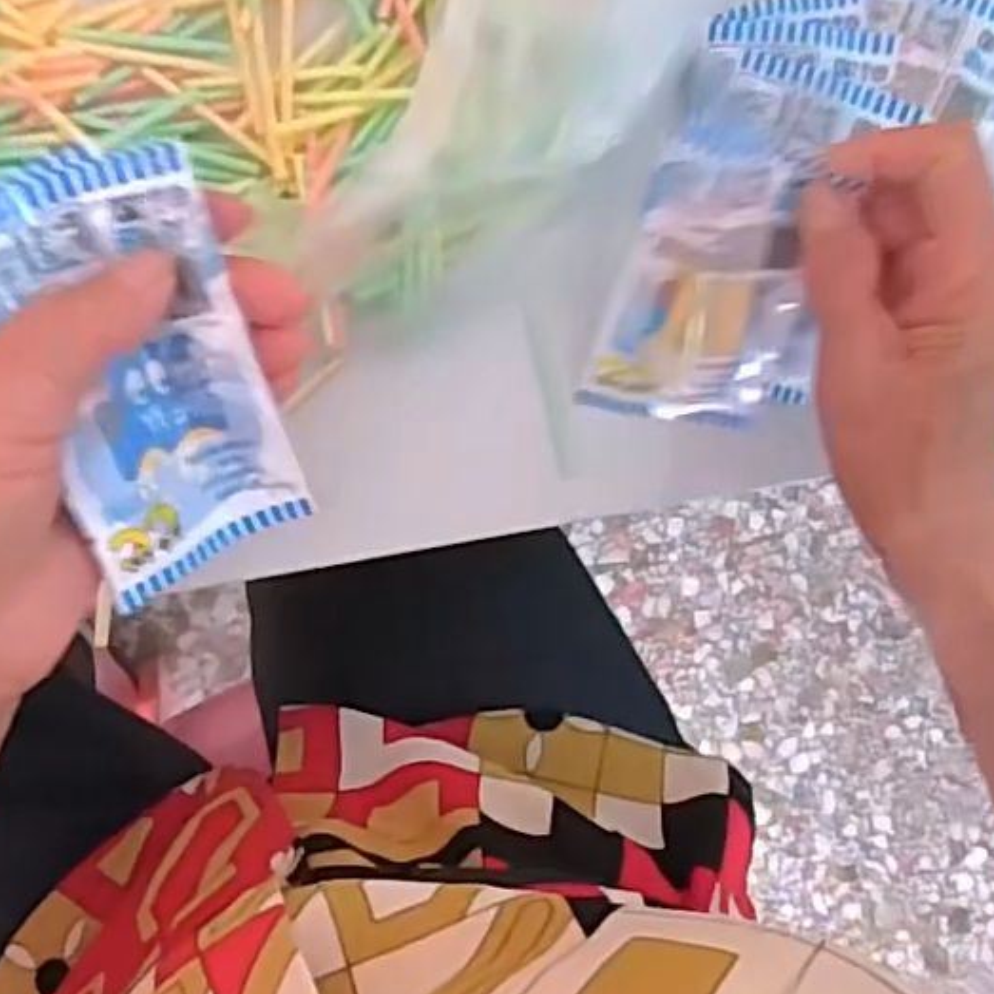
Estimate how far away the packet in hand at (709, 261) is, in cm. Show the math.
Edge pixels: (784, 137), (684, 418)
Actual size ≈ 9.7 cm
Size in pixels = √((784 - 684)² + (418 - 137)²) = 298 px
Focal length ≈ 1110 px
Distance = focal length · actual size / size in pixels = 1110 · 9.7 / 298 = 36.1 cm
